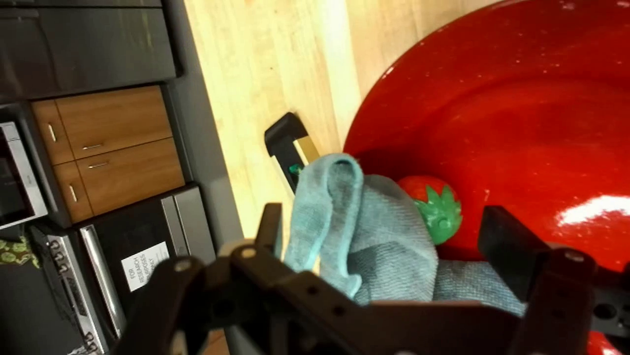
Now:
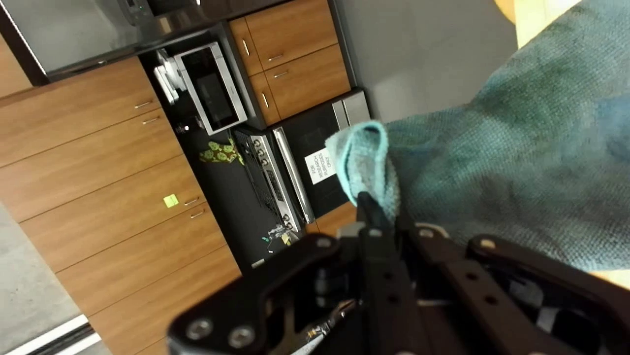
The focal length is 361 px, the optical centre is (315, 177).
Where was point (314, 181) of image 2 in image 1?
[132, 288]
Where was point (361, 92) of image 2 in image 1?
[196, 188]
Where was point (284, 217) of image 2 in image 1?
[87, 335]
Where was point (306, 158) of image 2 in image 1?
[123, 260]
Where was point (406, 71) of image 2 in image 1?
hidden
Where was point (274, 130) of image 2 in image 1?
[82, 229]
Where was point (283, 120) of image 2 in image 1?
[96, 216]
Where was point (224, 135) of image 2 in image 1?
[13, 232]
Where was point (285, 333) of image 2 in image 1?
on the gripper
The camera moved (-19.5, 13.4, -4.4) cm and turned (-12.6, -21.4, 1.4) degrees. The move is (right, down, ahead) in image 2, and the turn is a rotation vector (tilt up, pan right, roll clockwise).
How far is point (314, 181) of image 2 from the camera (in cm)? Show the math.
Same point in image 1: (132, 288)
Lens distortion: small
Without the rotation = (132, 288) rotated by (12.6, 21.4, -1.4) degrees = (286, 200)
Shift in x = 286 - 314 = -28 px
Pixels from centre = 286 - 315 = -29 px
Depth = (focal length · move right - pixels from centre · move ahead) / shift = (361 · (-19.5) - (-29) · (-4.4)) / (-28) = (-7039.5 - 127.6) / (-28) = -7167.1 / (-28) = 256.0 cm
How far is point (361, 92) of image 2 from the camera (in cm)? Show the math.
Same point in image 1: (196, 188)
Lens distortion: small
Without the rotation = (196, 188) rotated by (12.6, 21.4, -1.4) degrees = (334, 110)
Shift in x = 334 - 361 = -27 px
Pixels from centre = 334 - 315 = 19 px
Depth = (focal length · move right - pixels from centre · move ahead) / shift = (361 · (-19.5) - 19 · (-4.4)) / (-27) = (-7039.5 - (-83.6)) / (-27) = -6955.9 / (-27) = 257.6 cm
